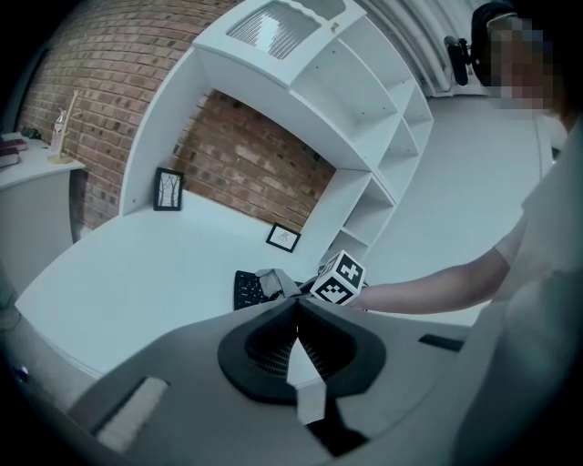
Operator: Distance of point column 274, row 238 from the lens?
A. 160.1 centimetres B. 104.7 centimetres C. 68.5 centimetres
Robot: C. 68.5 centimetres
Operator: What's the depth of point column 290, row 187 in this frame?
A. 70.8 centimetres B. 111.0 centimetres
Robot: A. 70.8 centimetres
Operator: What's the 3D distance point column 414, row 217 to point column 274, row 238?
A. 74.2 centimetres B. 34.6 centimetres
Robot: A. 74.2 centimetres
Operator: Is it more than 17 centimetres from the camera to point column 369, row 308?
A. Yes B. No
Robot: A. Yes
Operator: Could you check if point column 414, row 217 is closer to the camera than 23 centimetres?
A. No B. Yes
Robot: A. No
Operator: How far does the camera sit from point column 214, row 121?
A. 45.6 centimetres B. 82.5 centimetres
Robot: A. 45.6 centimetres
